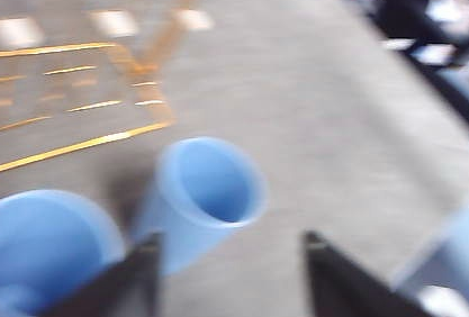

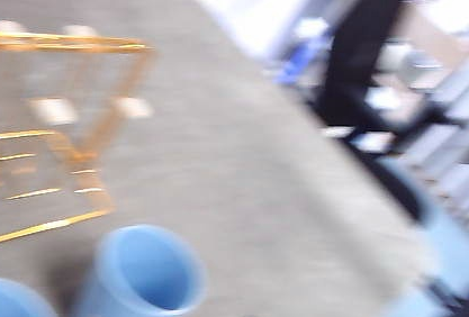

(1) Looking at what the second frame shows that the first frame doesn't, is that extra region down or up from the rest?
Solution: up
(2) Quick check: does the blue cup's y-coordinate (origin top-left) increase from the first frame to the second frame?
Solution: yes
